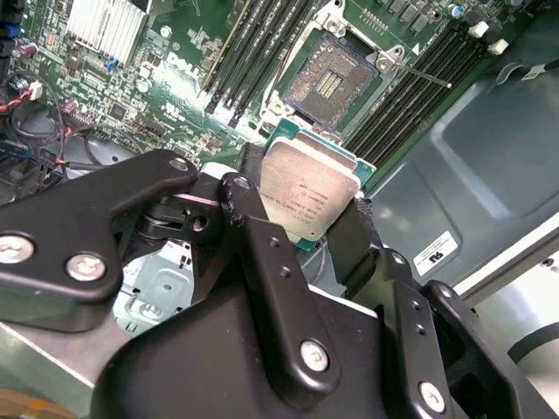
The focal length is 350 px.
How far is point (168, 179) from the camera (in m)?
0.096
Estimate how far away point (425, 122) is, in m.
0.280
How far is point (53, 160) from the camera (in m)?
0.279
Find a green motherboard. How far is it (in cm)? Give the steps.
Location: (208, 73)
Endpoints: (52, 85), (467, 85)
Apparent span = 467 - 52 = 415 px
True span: about 32.6 cm
Depth = focal length * true span / apparent span = 350 * 32.6 / 415 = 27.5 cm
